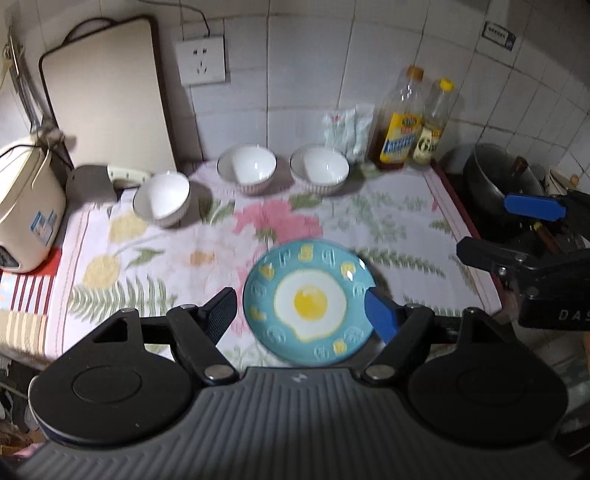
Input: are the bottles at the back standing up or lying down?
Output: both bottles are standing upright.
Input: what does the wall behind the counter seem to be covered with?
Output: white ceramic tiles
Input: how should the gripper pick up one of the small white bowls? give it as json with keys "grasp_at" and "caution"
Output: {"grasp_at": "the rim, with one finger inside and one outside", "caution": "squeeze gently and lift level, since it may be breakable"}
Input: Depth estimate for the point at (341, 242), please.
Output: 50.6 centimetres
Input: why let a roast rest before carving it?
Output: so it keeps more of its juices
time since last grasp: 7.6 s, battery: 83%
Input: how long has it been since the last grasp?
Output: it has been 7.6 seconds since the last grasp.
